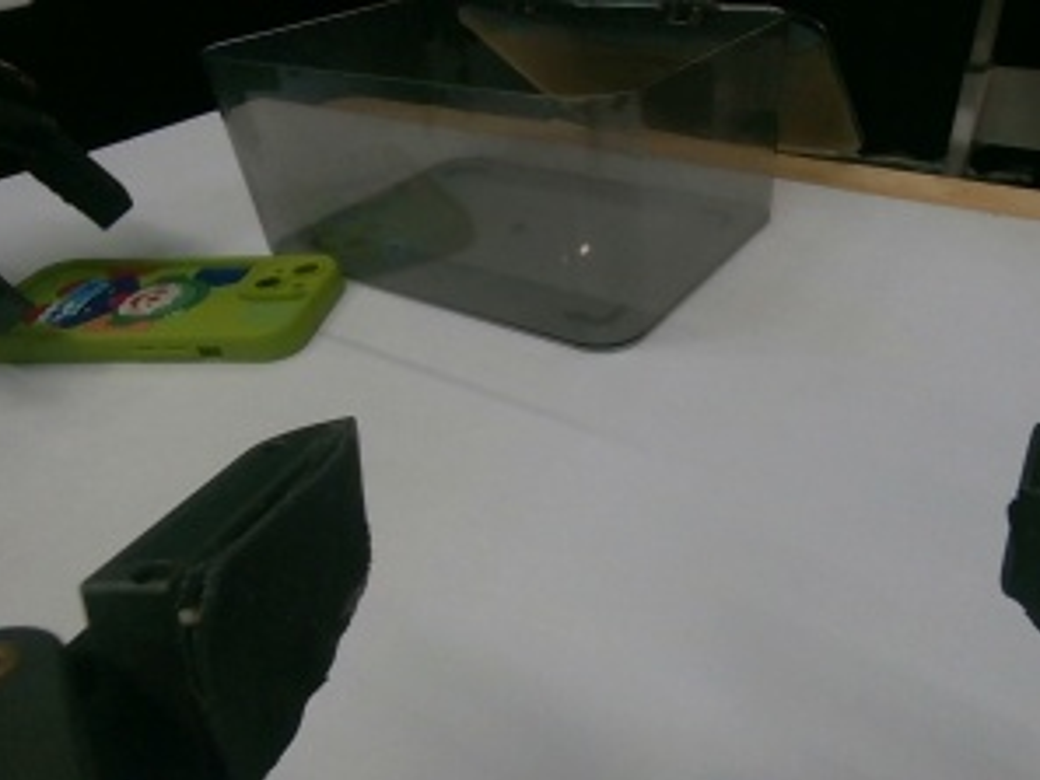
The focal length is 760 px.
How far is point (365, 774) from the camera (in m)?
0.17
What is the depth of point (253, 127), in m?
0.34
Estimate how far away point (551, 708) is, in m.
0.18
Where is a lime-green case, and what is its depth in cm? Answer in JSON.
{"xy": [204, 306], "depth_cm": 33.4}
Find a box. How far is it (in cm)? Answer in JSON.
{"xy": [512, 148], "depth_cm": 27.0}
